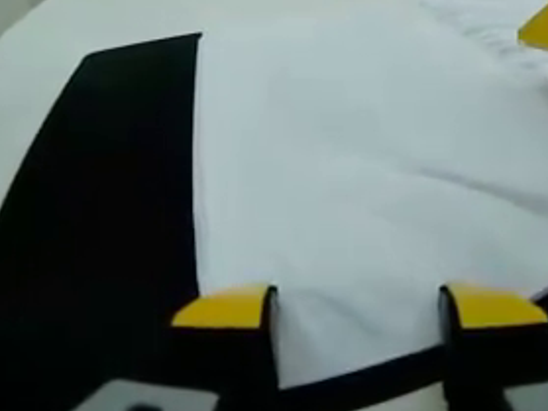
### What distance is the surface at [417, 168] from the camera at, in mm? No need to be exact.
roughly 167 millimeters

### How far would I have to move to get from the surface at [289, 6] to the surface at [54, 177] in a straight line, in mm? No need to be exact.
roughly 287 millimeters

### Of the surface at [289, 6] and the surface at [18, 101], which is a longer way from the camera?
the surface at [289, 6]

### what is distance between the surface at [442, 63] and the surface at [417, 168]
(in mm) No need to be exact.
roughly 105 millimeters

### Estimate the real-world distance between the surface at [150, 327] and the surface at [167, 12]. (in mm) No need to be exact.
roughly 374 millimeters

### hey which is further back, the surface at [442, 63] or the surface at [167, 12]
the surface at [167, 12]

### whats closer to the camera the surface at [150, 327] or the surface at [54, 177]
the surface at [150, 327]

